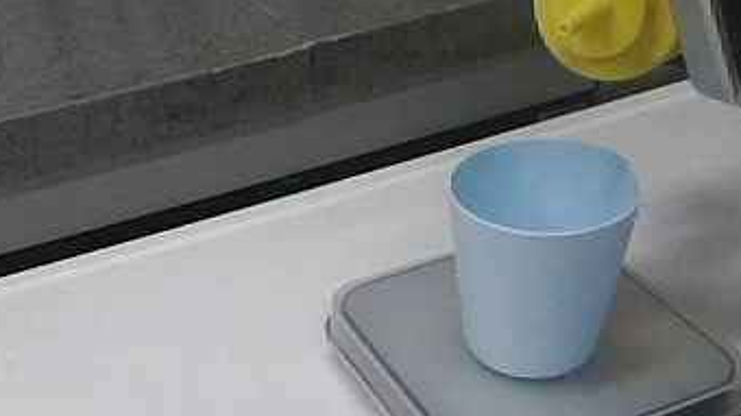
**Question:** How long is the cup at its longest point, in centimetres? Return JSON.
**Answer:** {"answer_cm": 9.9}

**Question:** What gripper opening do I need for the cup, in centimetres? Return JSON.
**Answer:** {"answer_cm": 6.4}

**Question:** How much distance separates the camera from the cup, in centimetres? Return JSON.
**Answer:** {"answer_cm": 46.4}

